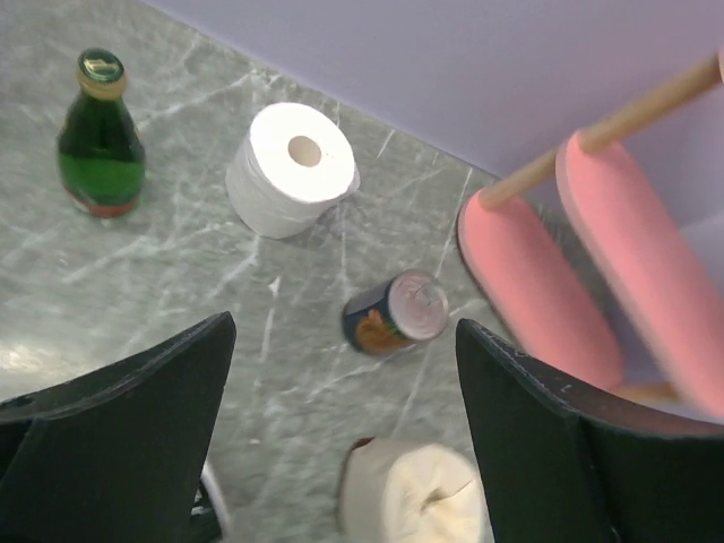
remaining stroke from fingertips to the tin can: 16.4 centimetres
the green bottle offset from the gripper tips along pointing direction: 20.2 centimetres
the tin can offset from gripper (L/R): Right 4.1 centimetres
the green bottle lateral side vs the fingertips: Left
